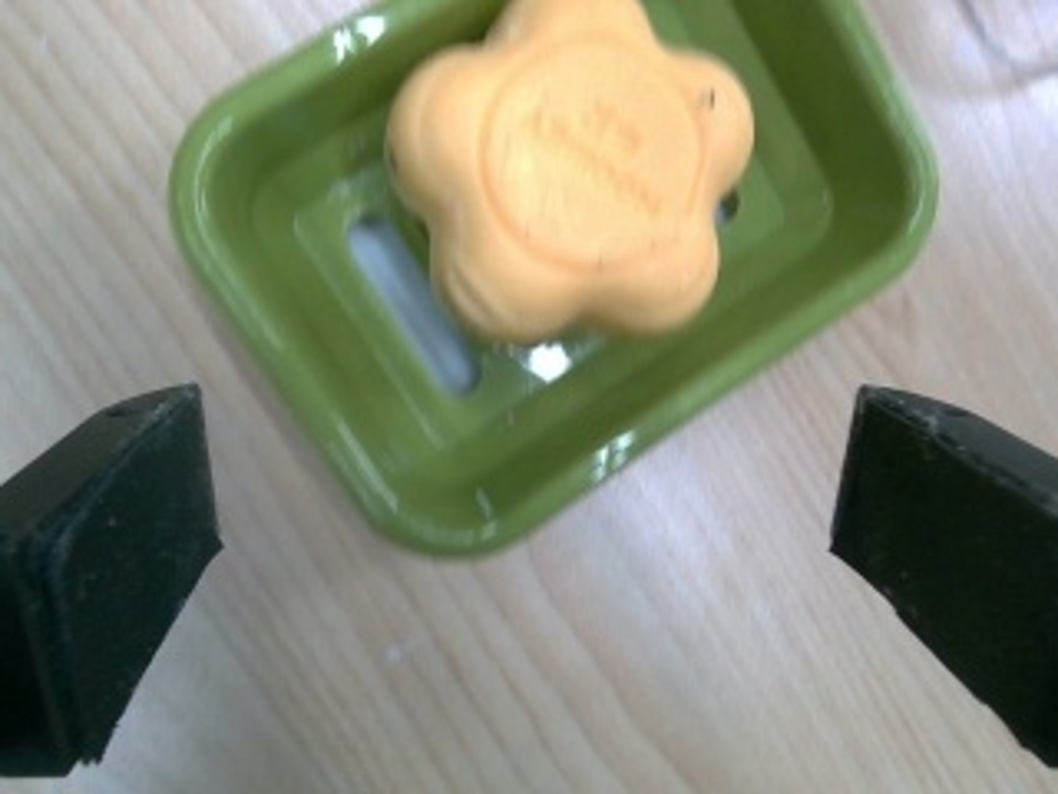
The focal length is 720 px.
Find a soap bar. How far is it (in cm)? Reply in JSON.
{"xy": [570, 130], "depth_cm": 11.4}
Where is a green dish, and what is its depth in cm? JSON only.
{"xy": [457, 468], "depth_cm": 15.1}
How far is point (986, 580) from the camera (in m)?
0.07
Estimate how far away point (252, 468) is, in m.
0.16
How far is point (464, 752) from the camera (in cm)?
16.7
